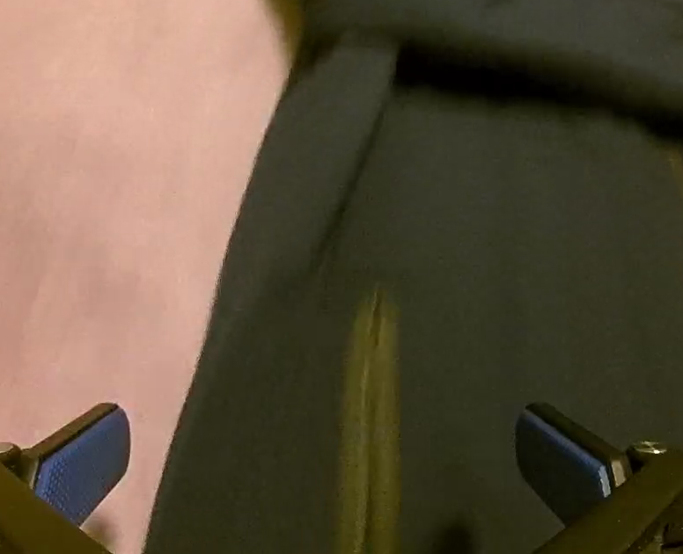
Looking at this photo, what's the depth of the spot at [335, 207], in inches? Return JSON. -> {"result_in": 9.5}
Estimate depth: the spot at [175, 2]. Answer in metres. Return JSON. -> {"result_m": 0.349}
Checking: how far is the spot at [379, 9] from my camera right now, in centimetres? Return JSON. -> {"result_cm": 29.3}
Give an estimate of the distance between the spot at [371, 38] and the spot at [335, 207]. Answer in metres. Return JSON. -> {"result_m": 0.101}
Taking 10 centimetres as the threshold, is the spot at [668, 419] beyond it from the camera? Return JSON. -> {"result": true}
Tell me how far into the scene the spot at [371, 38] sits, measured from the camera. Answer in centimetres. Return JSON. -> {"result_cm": 29.2}
